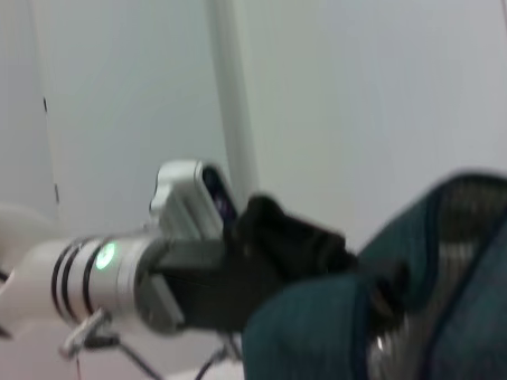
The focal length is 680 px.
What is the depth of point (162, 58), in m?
1.49
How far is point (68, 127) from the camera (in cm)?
145.8
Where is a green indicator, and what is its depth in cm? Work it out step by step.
Position in the image: (105, 256)
Opposite edges: (97, 267), (114, 243)
Span in the image = √((114 − 97)² + (267 − 243)²) = 29 px
Actual span ≈ 1.6 cm
Distance from the camera = focal length × actual span / span in the image = 680 × 1.6 / 29 = 37.5 cm
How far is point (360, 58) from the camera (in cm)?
92.9
